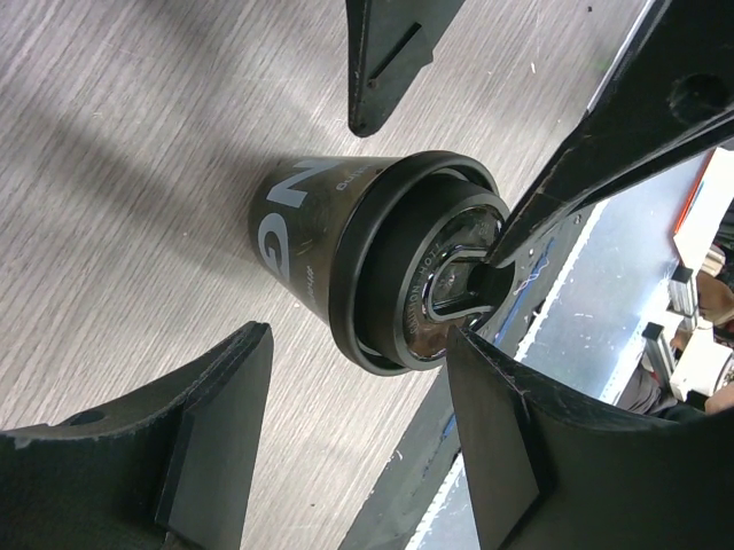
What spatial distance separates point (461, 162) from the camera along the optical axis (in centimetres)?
15.4

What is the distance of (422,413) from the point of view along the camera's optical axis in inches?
15.25

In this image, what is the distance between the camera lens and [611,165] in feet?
0.31

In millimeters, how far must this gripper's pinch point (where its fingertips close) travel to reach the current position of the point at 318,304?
22

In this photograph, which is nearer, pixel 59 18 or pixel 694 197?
pixel 59 18

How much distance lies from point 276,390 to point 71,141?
16.8cm

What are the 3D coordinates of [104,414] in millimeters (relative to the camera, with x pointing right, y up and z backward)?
(-43, -23, -74)

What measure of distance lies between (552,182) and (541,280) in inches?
14.31

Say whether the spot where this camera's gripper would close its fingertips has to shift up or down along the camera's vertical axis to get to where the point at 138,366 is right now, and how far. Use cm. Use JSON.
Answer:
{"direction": "down", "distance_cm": 2.3}

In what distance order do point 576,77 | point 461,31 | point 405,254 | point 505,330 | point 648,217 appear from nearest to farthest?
1. point 405,254
2. point 461,31
3. point 576,77
4. point 505,330
5. point 648,217

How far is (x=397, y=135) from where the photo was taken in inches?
10.63

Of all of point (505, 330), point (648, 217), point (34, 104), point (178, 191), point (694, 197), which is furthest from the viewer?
point (694, 197)

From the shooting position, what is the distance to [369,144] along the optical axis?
25.9 cm

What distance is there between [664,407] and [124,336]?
114.5 cm

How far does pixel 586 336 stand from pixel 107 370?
0.56m

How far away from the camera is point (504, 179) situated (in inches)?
14.04

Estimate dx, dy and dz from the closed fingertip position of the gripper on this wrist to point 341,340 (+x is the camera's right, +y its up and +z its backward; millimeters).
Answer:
(-6, -4, -6)

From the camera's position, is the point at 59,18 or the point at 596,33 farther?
the point at 596,33

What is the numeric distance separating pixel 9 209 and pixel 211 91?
0.09m

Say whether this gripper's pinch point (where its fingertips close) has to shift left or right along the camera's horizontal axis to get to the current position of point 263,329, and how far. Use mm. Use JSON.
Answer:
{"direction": "left", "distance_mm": 29}

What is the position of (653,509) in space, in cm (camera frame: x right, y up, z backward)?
(3.2, -2.6, -4.9)

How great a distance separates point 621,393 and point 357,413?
66.4 centimetres

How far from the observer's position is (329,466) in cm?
32.7

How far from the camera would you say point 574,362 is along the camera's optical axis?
581 mm

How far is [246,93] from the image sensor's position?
203 millimetres

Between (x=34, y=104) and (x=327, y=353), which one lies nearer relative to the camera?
(x=34, y=104)

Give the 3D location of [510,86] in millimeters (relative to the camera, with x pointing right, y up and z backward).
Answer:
(104, 140, -327)
